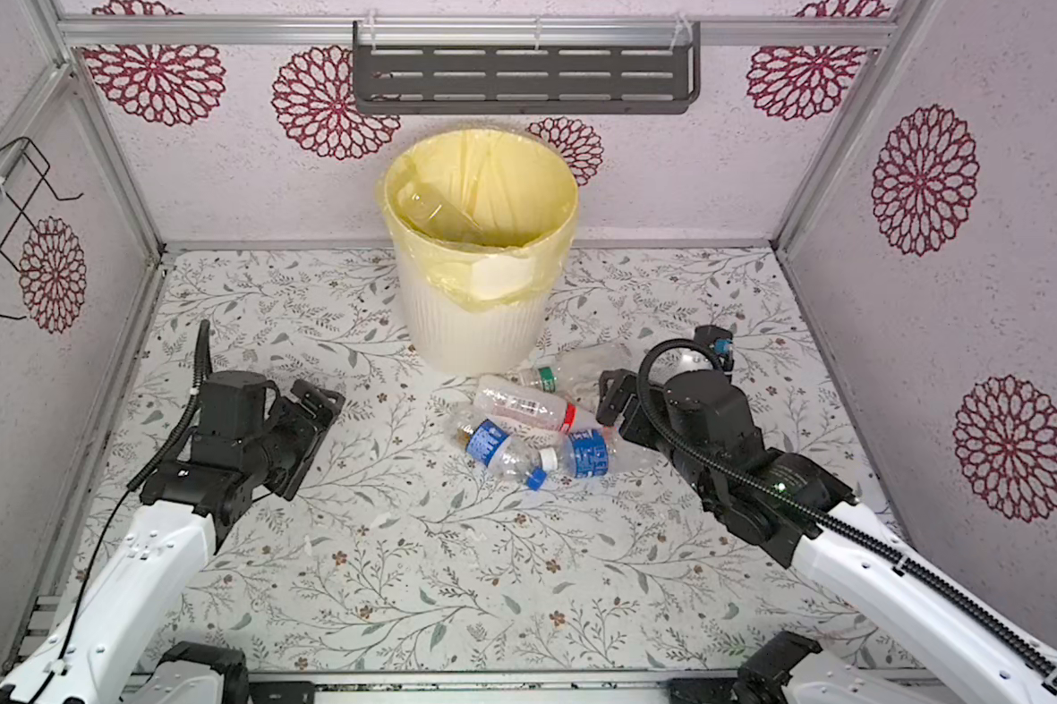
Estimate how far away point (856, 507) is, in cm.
52.6
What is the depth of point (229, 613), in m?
0.83
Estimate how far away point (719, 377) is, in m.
0.59
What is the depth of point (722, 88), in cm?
104.8
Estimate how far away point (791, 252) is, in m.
1.26
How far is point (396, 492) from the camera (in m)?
0.93
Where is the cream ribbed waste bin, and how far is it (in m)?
(433, 326), 1.108 m
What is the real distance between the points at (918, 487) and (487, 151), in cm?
78.7
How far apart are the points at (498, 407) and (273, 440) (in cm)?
36.1
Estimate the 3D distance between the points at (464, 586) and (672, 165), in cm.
77.2
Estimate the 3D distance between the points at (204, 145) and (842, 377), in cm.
113.2
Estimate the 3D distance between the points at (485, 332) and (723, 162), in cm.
55.0
